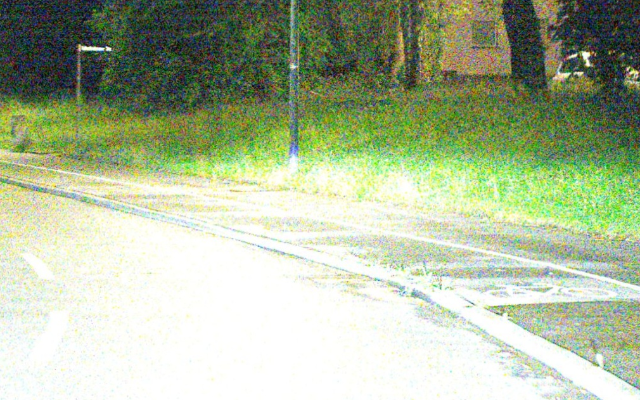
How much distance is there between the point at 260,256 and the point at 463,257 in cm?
204

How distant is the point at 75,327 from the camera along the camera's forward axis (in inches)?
547

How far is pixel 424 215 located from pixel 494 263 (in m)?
6.65

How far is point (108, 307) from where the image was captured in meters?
15.2

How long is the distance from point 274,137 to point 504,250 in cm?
2064

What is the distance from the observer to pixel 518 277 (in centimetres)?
1753

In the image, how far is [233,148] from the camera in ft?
136

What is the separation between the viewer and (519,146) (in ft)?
99.0

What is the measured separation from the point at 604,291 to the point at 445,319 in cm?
163

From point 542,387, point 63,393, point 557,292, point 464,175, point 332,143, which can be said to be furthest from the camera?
point 332,143

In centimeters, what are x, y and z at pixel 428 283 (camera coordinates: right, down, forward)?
(91, 69, 1819)

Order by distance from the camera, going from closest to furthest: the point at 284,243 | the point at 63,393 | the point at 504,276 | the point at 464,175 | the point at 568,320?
the point at 63,393 → the point at 568,320 → the point at 504,276 → the point at 284,243 → the point at 464,175

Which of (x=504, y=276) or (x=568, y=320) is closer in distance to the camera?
(x=568, y=320)

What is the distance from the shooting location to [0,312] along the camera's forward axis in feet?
47.7

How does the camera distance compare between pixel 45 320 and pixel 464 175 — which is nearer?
pixel 45 320

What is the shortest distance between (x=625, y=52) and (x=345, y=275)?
1964 cm

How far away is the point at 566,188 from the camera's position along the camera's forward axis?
86.4ft

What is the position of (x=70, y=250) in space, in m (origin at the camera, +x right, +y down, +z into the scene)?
(-2.37, 0.48, 20.59)

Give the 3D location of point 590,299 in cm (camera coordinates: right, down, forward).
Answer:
(196, 71, 1576)

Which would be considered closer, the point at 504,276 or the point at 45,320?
the point at 45,320

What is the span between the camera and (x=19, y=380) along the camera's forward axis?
37.4ft

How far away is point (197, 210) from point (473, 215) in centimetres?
412

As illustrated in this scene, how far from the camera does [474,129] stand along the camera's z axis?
3425 centimetres
